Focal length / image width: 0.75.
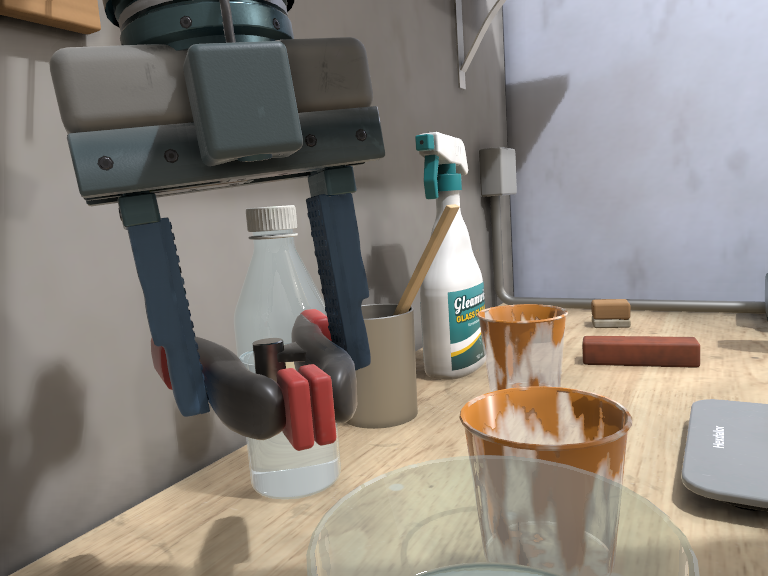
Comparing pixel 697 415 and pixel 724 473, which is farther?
pixel 697 415

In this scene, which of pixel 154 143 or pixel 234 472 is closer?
pixel 154 143

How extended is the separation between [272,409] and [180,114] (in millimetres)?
105

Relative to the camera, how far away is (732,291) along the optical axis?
96.7 cm

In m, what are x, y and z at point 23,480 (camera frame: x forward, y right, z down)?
(0.349, -0.216, 0.116)

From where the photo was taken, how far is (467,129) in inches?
37.21

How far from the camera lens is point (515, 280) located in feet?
3.77

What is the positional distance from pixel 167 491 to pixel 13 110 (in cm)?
27.5

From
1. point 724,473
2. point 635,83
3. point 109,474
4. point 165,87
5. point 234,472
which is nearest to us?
point 165,87

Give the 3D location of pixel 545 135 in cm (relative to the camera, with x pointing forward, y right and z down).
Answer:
(107.8, 30.0, -28.3)

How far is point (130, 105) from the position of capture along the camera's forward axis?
7.56 inches

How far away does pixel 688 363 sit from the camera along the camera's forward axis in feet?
2.05

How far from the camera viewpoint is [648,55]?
3.196 ft

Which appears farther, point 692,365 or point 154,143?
point 692,365

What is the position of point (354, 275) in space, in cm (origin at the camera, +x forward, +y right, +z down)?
(24.2, -1.2, -0.5)

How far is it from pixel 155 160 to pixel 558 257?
0.99 metres

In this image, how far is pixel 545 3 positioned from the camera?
41.03 inches

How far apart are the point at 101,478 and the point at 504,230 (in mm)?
865

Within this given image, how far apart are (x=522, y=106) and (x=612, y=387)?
67.2 cm

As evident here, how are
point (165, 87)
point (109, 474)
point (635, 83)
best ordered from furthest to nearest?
point (635, 83)
point (109, 474)
point (165, 87)

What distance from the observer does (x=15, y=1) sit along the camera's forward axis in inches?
12.84

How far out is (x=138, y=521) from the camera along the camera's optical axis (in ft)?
1.27

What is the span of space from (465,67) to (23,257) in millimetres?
733
